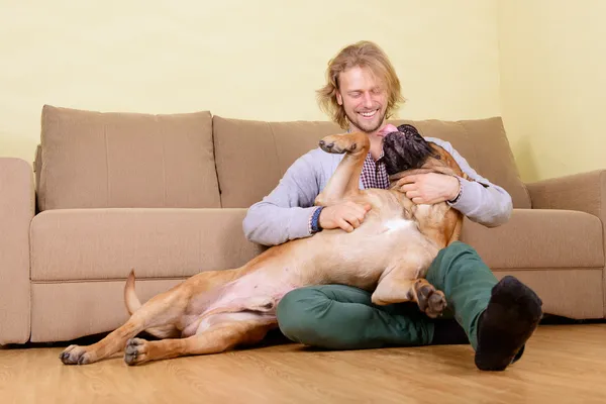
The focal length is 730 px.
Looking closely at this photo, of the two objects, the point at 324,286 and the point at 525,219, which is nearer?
the point at 324,286

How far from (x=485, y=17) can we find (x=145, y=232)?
2.72 meters

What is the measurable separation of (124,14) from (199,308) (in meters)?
2.09

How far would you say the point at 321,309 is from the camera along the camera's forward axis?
1989 mm

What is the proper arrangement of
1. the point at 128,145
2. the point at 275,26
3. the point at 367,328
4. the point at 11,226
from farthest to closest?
the point at 275,26, the point at 128,145, the point at 11,226, the point at 367,328

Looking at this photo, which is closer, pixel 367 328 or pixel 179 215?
pixel 367 328

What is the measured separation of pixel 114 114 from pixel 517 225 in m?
1.80

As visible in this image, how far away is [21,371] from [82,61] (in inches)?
83.2

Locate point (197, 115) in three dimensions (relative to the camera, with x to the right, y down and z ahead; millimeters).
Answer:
(-497, -407, 3426)

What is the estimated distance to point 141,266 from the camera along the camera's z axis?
99.7 inches

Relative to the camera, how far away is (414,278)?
2.00 metres

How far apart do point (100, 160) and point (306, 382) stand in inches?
73.1

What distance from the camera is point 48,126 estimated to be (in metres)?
3.11

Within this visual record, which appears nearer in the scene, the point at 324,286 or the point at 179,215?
the point at 324,286

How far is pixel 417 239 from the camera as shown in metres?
2.08

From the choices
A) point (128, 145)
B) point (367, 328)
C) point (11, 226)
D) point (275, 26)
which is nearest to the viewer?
point (367, 328)

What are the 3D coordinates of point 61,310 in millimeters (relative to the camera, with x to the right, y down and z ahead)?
(-823, 369, 2473)

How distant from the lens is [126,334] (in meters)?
2.05

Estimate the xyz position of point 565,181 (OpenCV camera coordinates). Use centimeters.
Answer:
(116, -9, 321)

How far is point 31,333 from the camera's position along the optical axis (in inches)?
96.5

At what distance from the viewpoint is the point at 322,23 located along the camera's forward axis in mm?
4055

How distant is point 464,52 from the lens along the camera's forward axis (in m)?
4.31

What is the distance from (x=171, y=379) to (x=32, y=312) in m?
1.03
